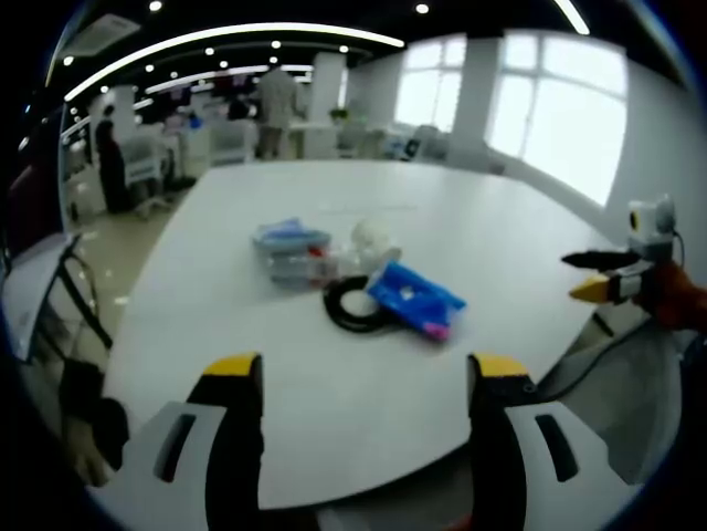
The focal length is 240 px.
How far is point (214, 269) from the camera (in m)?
0.360
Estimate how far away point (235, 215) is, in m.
0.527
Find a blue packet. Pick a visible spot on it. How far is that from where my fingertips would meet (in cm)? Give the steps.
Where the fingertips would meet: pixel (358, 350), depth ≈ 12.4 cm
Blue packet: pixel (418, 301), depth ≈ 31.6 cm
Forward = object depth - fingertip depth = 31.6 - 12.4 = 19.2 cm
Right of the fingertips ≈ 7.9 cm
Down from the fingertips ≈ 0.7 cm
Total distance = √(forward² + right² + down²) = √(19.2² + 7.9² + 0.7²) = 20.8 cm
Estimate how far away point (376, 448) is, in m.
0.178
